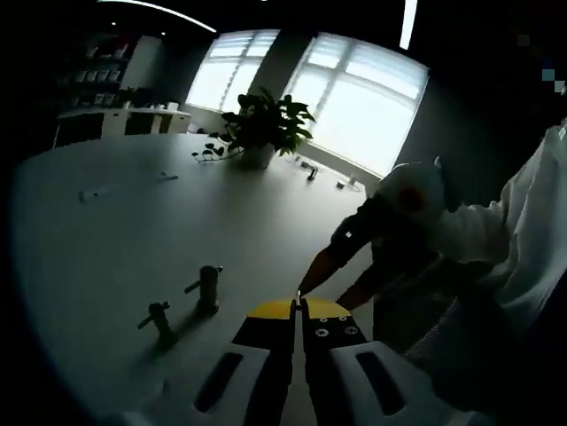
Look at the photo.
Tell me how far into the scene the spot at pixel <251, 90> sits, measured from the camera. 2399 mm.
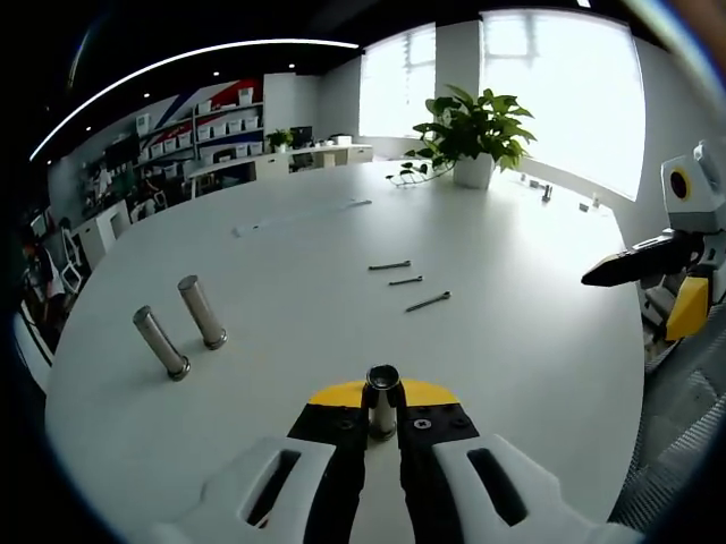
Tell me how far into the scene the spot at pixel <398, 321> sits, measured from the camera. 209 mm.
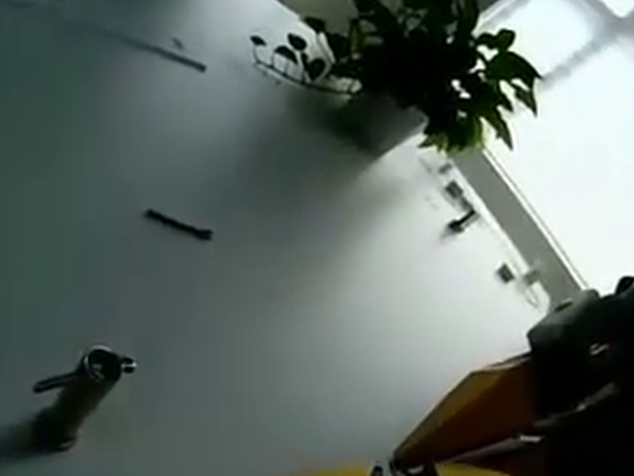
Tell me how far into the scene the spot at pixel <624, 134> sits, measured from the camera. 1987 mm.
